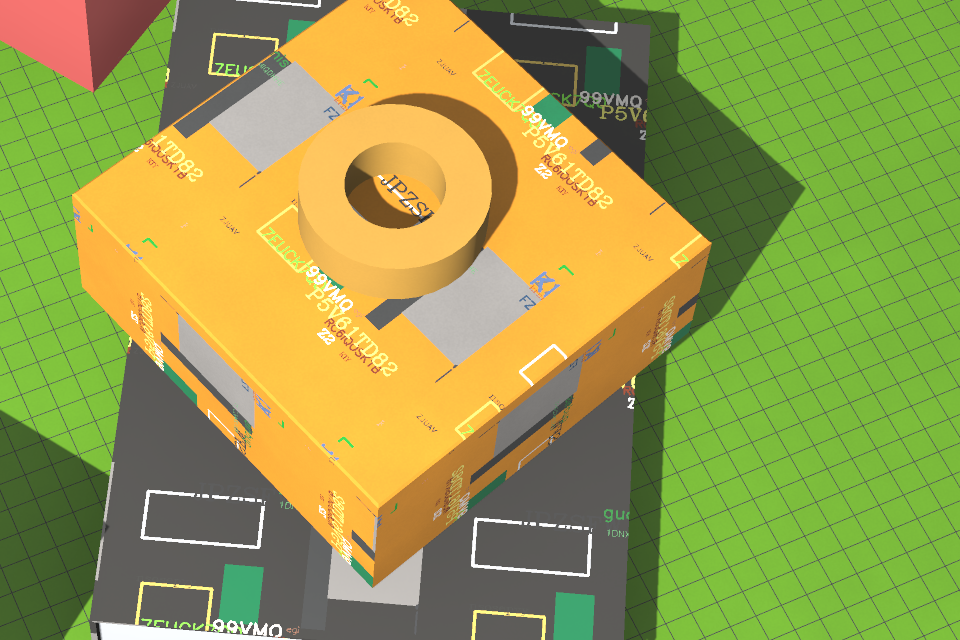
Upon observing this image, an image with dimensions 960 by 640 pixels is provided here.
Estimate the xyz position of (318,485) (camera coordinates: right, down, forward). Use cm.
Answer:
(-5.1, 5.2, 91.8)

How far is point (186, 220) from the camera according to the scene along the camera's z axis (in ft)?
3.055

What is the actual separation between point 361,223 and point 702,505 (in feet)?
0.546

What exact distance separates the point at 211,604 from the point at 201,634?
11mm

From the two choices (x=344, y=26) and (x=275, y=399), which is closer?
(x=275, y=399)

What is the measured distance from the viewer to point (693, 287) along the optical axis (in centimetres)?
96.0

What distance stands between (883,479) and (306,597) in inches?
8.15

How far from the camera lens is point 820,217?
1.052m

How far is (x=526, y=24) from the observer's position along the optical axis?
1.050m

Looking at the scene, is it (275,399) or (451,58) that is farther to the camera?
(451,58)

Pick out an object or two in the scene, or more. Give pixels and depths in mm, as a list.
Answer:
- box [359, 367]: 909 mm

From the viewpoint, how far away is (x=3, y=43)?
3.498 ft

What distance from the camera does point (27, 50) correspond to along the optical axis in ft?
3.482

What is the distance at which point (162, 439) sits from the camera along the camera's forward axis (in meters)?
0.961

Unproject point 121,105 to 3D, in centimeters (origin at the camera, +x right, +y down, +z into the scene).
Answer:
(-12.9, -7.7, 105.6)

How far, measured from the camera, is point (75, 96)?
3.468 feet

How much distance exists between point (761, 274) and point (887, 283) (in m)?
0.045
